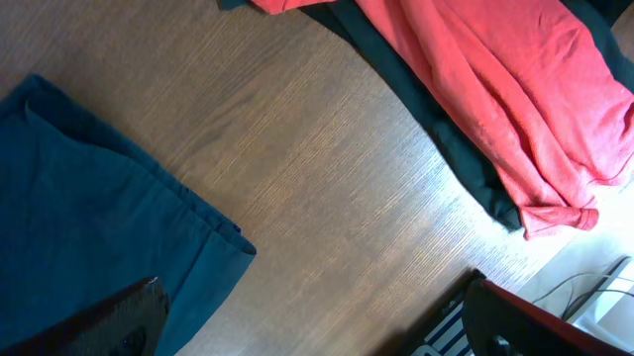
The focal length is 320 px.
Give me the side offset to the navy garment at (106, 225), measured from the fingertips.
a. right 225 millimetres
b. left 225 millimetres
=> b. left 225 millimetres
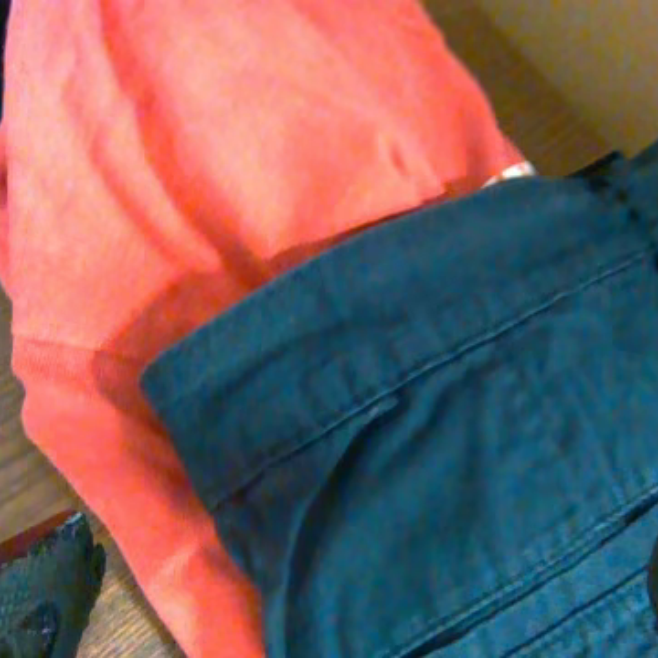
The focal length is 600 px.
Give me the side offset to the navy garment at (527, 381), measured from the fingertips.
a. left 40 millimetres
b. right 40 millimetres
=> b. right 40 millimetres
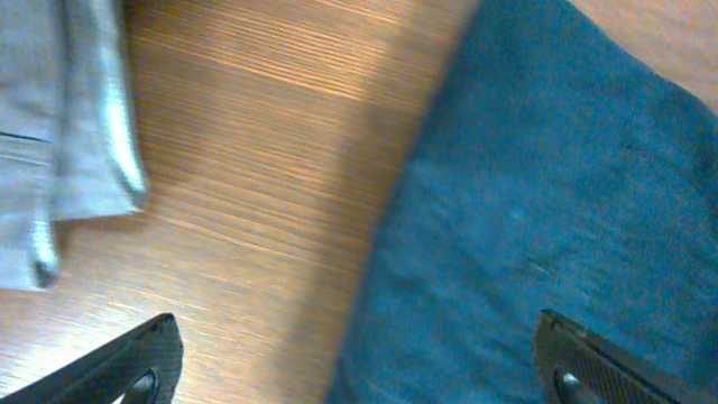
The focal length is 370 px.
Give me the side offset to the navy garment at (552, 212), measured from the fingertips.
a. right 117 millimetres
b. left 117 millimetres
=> a. right 117 millimetres
